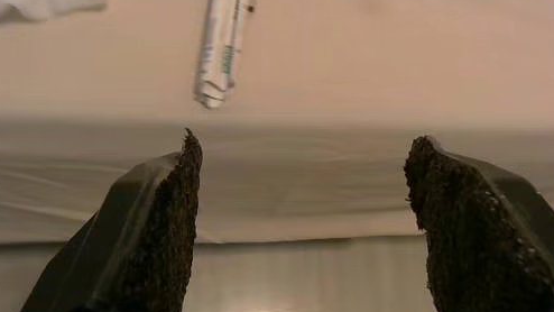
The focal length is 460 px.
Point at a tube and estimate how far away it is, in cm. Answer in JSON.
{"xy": [225, 23], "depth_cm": 35.8}
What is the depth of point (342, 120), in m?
0.358
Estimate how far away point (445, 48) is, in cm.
39.7
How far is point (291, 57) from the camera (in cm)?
36.0
